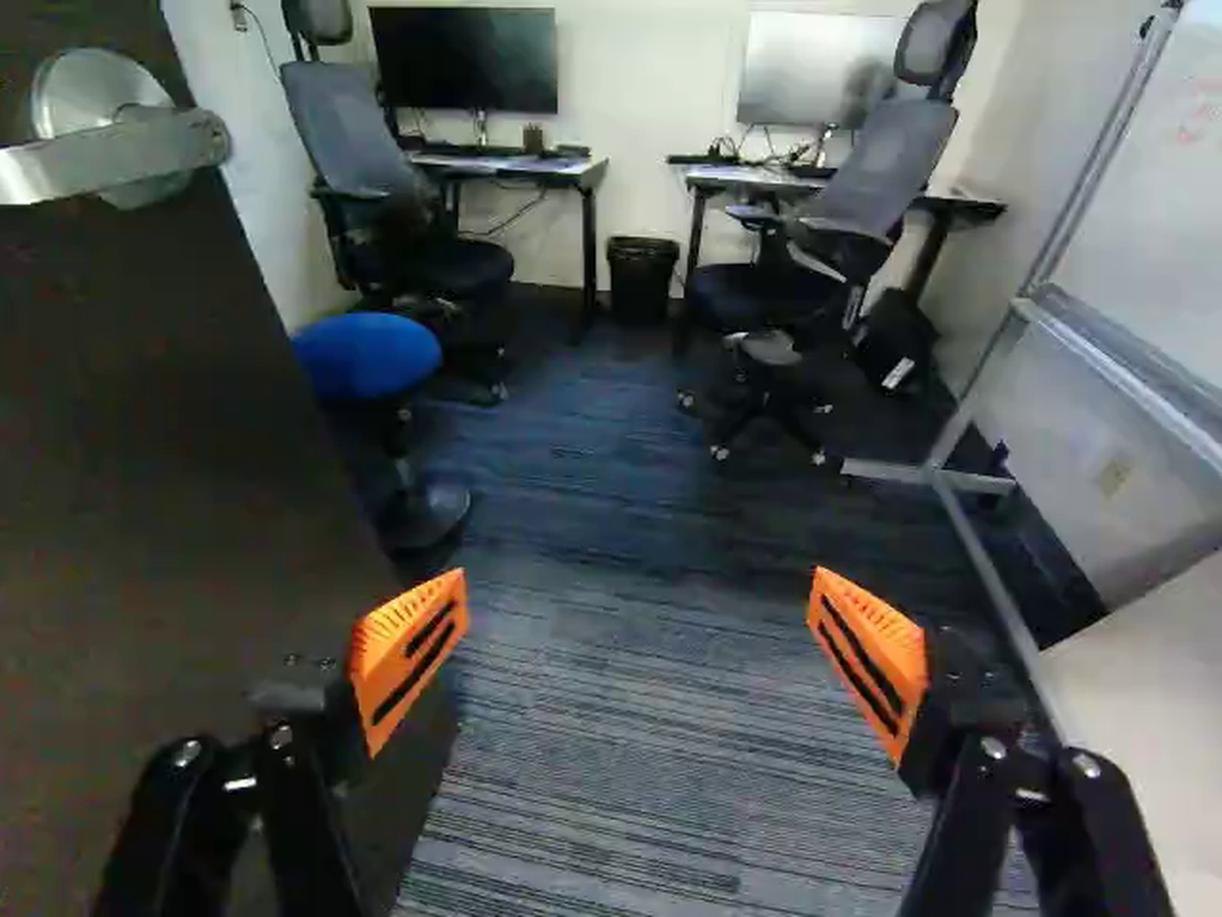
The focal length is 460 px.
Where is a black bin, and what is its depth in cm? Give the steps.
Pixel: (642, 274)
Endpoints: (610, 280), (671, 280)
Apparent size = 671 - 610 = 61 px
Physical size ≈ 32.4 cm
Distance from the camera = focal length · physical size / apparent size = 460 · 32.4 / 61 = 244.3 cm
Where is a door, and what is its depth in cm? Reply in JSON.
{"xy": [172, 495], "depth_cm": 30.9}
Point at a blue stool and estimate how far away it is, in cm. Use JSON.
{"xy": [365, 358], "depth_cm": 95.5}
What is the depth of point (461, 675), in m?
1.011
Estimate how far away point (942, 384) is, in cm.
199.0
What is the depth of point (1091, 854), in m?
0.082
